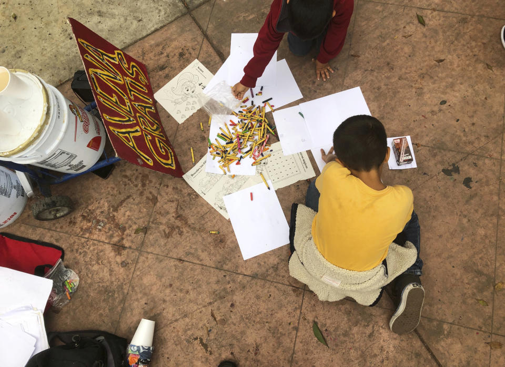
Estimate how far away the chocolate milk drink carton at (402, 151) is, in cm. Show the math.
Edges: (399, 137), (405, 164)
True size ~ 21.5 cm
Apparent size = sqrt((405 - 399)**2 + (164 - 137)**2) = 28 px
Focal length ~ 290 px
Depth = focal length * true size / apparent size = 290 * 21.5 / 28 = 222.7 cm
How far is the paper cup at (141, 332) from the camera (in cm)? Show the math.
Edges: (147, 319), (140, 345)
True size ~ 19.7 cm
Apparent size = sqrt((147 - 140)**2 + (345 - 319)**2) = 27 px
Depth = focal length * true size / apparent size = 290 * 19.7 / 27 = 211.6 cm
